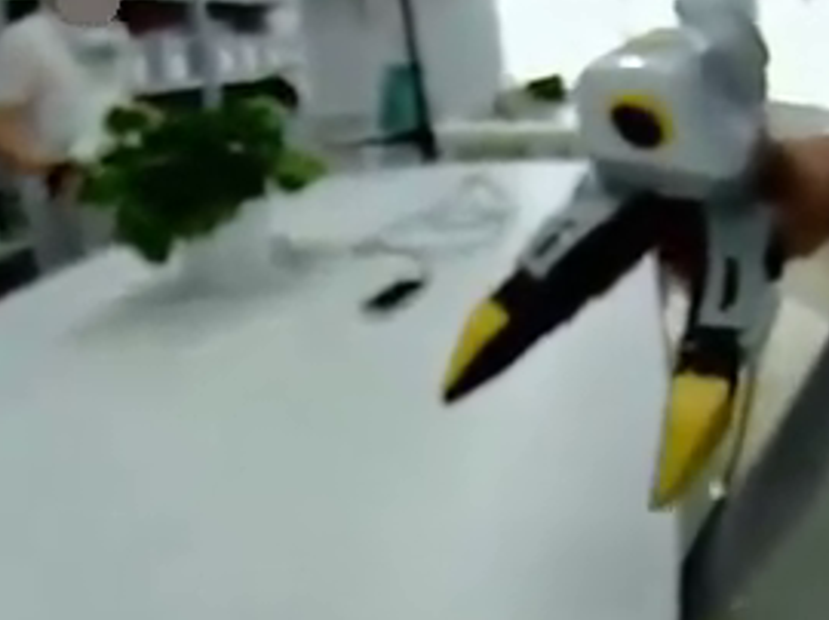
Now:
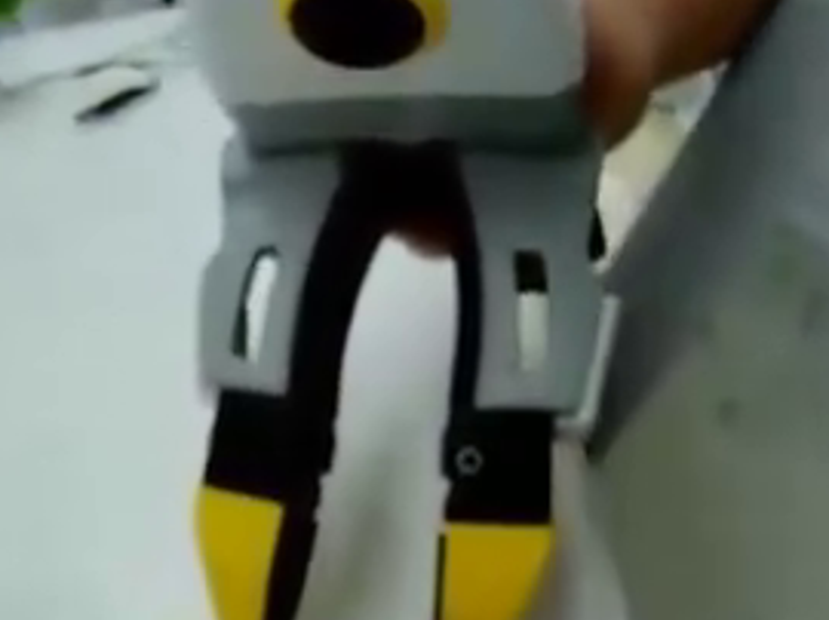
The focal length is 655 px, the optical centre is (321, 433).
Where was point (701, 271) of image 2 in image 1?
[771, 518]
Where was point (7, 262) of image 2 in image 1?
[320, 442]
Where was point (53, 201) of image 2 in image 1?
[350, 391]
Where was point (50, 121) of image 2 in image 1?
[338, 299]
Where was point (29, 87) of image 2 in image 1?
[314, 254]
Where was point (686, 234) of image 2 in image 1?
[766, 492]
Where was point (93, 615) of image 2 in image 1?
out of view
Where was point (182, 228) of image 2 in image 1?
[449, 437]
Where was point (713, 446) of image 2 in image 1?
out of view
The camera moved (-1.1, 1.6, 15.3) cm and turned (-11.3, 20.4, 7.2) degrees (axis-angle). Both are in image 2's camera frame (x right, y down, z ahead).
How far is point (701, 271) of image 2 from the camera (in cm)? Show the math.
Match in image 1: (771, 518)
Lens distortion: too large to triangulate
Estimated depth ~ 19.8 cm
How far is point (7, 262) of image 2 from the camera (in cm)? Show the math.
Match in image 1: (320, 442)
Lens distortion: too large to triangulate
Estimated depth ~ 33.3 cm
